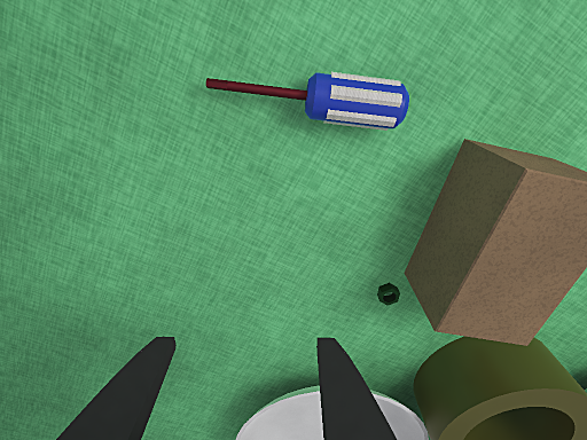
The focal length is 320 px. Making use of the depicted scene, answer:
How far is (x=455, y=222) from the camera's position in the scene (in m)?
0.171

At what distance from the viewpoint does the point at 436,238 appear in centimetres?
18.7

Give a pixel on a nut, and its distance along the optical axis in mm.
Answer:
(388, 298), 225 mm

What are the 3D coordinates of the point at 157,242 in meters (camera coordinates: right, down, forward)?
(-0.086, 0.014, 0.206)

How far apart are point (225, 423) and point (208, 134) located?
25.9 cm

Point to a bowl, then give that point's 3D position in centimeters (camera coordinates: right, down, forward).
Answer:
(308, 418), at (1.4, 17.5, 28.5)

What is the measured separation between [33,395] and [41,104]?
249 mm

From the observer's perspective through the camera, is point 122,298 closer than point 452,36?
No

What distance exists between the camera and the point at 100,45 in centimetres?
15.6

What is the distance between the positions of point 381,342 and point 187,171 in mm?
187

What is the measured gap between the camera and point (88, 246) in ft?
0.680

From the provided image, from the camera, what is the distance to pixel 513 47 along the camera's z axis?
0.158m

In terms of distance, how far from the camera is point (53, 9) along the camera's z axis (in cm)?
14.9

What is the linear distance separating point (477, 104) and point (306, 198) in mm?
103

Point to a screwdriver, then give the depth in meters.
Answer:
(338, 99), 0.147 meters

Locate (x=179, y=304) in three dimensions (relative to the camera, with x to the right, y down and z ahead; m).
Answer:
(-0.081, 0.060, 0.229)

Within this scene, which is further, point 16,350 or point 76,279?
point 16,350

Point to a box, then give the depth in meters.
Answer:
(501,244), 0.147 meters

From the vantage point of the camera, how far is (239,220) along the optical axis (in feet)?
0.655

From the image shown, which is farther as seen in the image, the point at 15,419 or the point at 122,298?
the point at 15,419

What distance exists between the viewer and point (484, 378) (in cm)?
21.6
